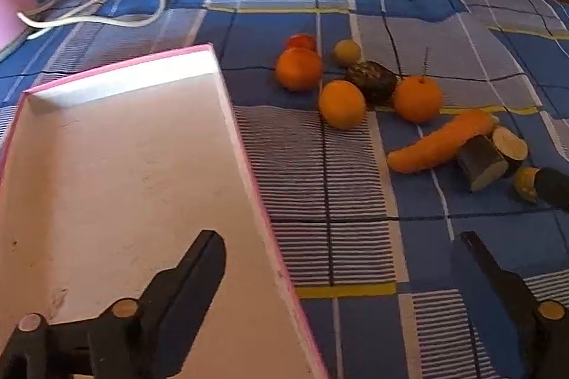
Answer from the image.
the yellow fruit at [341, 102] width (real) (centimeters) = 3.5
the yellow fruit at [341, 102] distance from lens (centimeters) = 26.6
